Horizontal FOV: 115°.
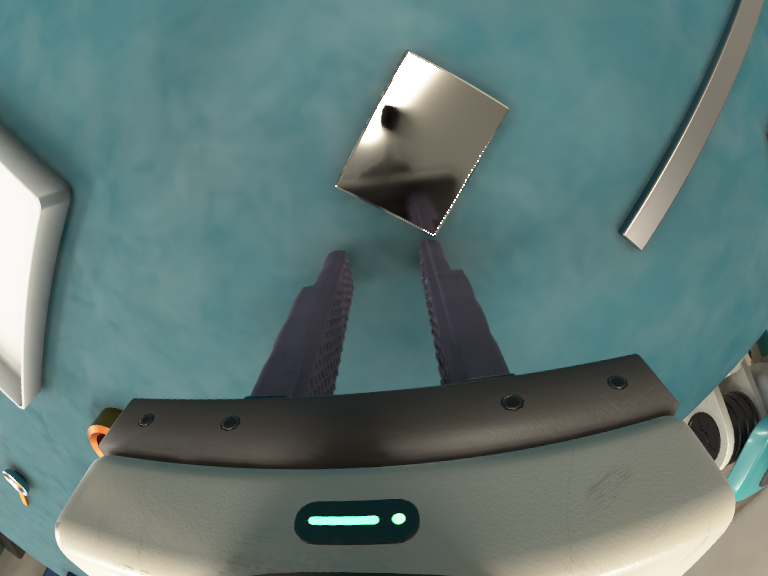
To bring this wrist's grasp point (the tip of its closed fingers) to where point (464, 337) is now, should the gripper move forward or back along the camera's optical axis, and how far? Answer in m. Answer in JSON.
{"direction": "back", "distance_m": 0.096}

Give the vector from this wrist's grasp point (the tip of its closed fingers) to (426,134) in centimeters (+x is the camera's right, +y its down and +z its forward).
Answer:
(2.0, -6.3, -3.1)

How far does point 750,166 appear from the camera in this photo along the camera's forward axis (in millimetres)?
178

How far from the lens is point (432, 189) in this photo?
189 millimetres

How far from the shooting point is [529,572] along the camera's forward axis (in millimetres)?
38

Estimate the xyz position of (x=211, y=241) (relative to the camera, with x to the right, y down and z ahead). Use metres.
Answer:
(-0.103, -0.028, 0.212)

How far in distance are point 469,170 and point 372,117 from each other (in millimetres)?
55

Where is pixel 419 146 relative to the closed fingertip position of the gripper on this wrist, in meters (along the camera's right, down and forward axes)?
(0.017, -0.058, -0.029)

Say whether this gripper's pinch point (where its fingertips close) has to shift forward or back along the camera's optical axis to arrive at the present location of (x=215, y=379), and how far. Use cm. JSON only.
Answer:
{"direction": "forward", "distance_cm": 4.8}

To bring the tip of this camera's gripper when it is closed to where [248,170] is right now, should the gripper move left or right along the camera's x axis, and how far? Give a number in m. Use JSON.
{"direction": "left", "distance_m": 0.075}

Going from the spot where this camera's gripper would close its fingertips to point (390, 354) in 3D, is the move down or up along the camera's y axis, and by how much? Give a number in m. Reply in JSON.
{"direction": "down", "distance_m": 0.055}

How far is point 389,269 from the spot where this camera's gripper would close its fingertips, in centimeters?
1.1

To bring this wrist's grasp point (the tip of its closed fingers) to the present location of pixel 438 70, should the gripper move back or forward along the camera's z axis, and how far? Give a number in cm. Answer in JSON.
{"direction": "back", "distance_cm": 4.5}

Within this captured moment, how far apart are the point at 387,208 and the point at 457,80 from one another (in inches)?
2.94

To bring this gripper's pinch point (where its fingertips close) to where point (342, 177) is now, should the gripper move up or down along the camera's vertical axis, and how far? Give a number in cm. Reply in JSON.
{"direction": "up", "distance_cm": 4.4}

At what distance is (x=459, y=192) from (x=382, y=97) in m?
0.06

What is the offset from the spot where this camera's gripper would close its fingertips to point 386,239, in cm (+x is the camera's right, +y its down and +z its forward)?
(0.1, -1.5, 0.3)

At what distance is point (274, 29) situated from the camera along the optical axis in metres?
0.16

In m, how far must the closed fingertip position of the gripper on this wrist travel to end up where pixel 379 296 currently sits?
0.03

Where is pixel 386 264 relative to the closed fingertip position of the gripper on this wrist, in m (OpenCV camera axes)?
(0.001, -0.001, 0.009)
